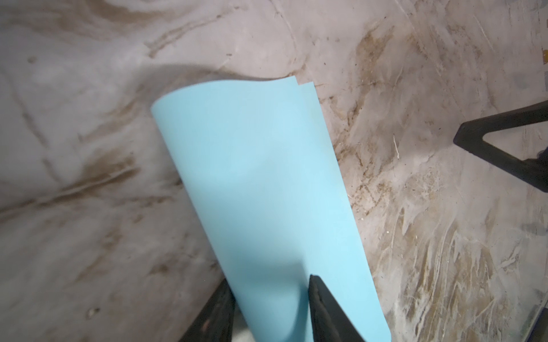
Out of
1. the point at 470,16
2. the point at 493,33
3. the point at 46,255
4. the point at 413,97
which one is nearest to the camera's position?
the point at 46,255

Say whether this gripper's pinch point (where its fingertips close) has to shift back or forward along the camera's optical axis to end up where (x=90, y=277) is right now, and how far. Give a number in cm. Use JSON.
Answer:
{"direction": "back", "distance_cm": 2.0}

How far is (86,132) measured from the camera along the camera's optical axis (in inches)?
2.93

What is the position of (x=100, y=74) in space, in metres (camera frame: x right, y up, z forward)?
(-0.067, 0.039, 0.077)

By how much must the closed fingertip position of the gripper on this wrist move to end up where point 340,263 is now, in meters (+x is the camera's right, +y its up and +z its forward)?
(0.047, 0.001, 0.030)

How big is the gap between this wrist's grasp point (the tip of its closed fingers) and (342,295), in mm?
60

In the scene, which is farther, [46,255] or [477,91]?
[477,91]

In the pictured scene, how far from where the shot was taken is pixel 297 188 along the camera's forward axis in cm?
11.0

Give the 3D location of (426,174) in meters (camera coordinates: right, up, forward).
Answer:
(0.146, 0.005, 0.178)

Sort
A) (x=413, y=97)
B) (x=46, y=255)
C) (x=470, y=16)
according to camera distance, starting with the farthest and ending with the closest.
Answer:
(x=470, y=16), (x=413, y=97), (x=46, y=255)

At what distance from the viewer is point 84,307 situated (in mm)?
73

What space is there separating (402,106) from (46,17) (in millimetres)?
216

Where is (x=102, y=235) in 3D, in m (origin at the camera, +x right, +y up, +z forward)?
(-0.066, -0.020, 0.076)

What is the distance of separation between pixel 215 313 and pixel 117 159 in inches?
2.71

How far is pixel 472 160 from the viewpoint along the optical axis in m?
0.22

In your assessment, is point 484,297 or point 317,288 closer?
point 317,288

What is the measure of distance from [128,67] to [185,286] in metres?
0.09

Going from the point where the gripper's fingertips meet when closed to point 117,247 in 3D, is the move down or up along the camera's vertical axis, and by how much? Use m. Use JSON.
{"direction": "up", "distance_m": 0.025}

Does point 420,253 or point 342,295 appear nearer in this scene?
point 342,295

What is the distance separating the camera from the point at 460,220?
0.21 m

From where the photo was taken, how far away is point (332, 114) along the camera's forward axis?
129mm

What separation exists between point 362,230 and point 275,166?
3.36 inches

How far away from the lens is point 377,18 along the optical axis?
152 millimetres

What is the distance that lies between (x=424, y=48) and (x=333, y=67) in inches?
4.76

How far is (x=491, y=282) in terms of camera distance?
239mm

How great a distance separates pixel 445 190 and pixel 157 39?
25.9 cm

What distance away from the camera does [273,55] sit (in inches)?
4.35
